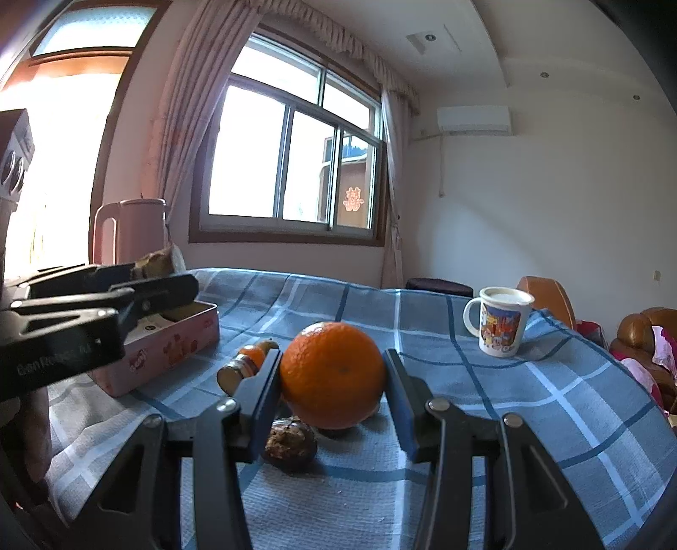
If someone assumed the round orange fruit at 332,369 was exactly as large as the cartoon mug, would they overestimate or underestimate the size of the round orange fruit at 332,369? overestimate
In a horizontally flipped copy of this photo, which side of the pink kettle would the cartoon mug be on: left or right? left
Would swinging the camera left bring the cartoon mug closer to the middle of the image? no
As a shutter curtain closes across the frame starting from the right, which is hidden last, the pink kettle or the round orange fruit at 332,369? the pink kettle
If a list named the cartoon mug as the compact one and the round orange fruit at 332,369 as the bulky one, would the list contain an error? yes
